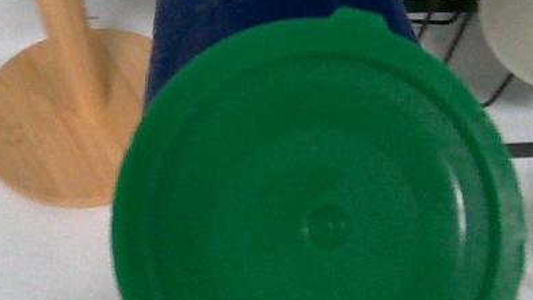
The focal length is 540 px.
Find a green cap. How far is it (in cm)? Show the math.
Pixel: (318, 231)
Edge pixels: (113, 240), (522, 240)
Size in pixels = 522 − 113 = 409 px
Real size ≈ 4.3 cm
Depth = focal length × real size ÷ size in pixels = 540 × 4.3 ÷ 409 = 5.7 cm
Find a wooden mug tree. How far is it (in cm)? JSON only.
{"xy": [58, 113], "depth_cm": 29.8}
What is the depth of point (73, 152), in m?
0.28
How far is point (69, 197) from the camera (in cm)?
26.9
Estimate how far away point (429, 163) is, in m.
0.06
